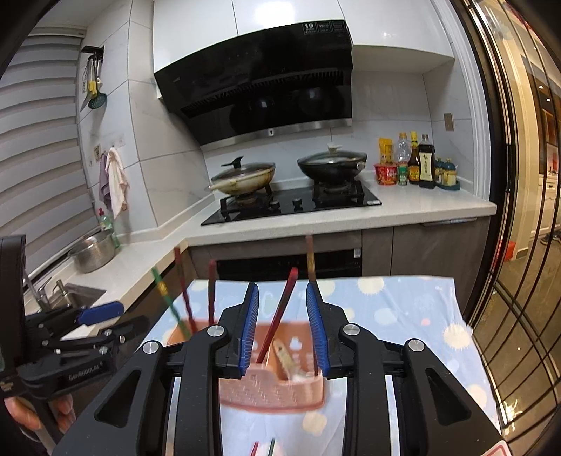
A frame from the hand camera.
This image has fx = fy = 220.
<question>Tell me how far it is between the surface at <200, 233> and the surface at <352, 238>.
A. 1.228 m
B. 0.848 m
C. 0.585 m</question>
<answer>C</answer>
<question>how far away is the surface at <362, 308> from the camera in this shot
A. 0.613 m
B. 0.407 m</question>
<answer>B</answer>
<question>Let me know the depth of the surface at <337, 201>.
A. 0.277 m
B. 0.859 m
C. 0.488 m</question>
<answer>B</answer>
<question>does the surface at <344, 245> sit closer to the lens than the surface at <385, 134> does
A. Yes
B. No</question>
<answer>A</answer>
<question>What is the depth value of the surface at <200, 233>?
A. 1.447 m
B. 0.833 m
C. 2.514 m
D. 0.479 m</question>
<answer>B</answer>
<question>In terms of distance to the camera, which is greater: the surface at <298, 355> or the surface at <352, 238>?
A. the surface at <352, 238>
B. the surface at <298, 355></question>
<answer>A</answer>
